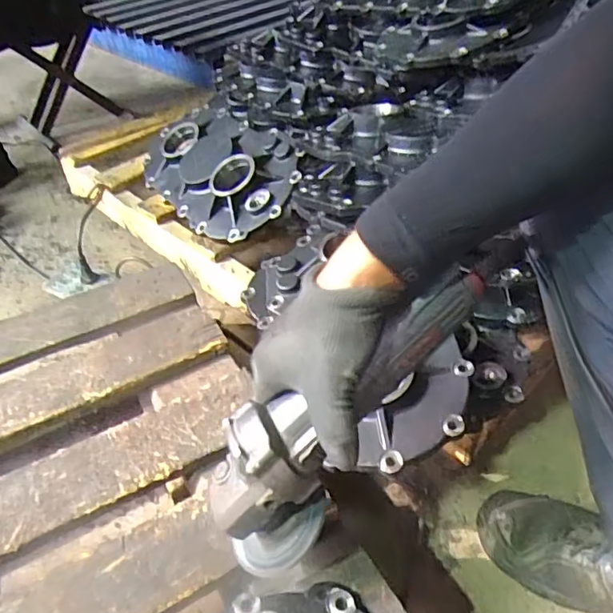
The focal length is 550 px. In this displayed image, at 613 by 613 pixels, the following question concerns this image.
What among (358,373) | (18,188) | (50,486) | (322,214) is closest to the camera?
(358,373)

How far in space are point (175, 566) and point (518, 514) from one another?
1.199ft

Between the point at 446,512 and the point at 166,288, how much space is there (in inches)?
18.69

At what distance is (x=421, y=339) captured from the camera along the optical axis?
39.1 centimetres

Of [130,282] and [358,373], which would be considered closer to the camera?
[358,373]

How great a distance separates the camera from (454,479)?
69.7 centimetres

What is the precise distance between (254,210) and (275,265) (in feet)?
0.443

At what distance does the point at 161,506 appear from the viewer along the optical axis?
685mm

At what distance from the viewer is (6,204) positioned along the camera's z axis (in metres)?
1.280

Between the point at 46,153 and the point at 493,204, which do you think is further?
the point at 46,153

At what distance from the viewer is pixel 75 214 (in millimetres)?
1207

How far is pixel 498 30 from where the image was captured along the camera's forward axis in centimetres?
79.0

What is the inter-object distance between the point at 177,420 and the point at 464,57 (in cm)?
61.8

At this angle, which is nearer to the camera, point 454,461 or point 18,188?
point 454,461

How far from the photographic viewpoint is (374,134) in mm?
822

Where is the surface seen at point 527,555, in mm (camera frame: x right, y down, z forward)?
(231, 260, 578)

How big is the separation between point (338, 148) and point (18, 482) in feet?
1.902

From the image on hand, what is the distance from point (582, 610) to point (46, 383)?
2.105 feet

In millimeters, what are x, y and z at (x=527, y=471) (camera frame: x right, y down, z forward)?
(279, 209, 701)

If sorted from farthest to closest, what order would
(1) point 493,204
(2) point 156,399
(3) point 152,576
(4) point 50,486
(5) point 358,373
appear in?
(2) point 156,399 > (4) point 50,486 > (3) point 152,576 > (5) point 358,373 > (1) point 493,204

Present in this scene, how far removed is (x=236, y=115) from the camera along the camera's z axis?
42.19 inches

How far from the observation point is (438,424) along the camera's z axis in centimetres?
57.2

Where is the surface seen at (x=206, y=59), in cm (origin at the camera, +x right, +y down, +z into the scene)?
(-30.6, -75.9, 170.5)
